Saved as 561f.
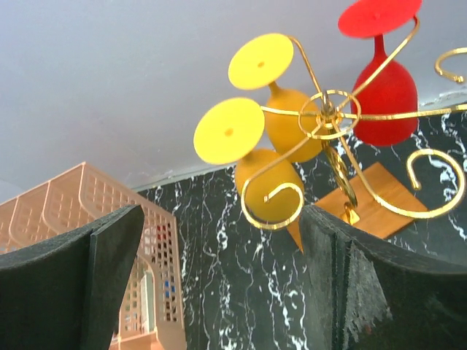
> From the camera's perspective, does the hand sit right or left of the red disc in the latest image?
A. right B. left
B.
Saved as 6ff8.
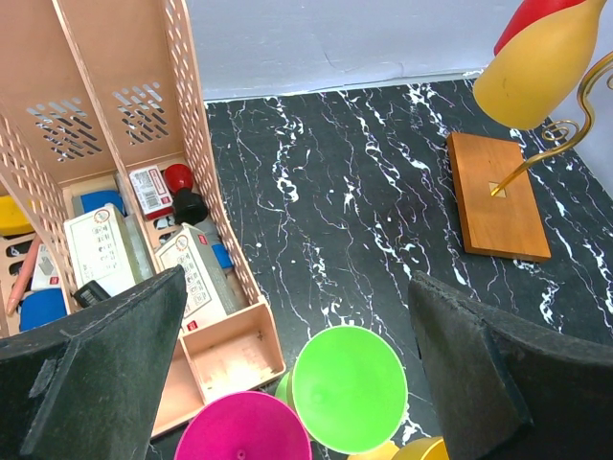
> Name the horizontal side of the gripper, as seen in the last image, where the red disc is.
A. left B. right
A.
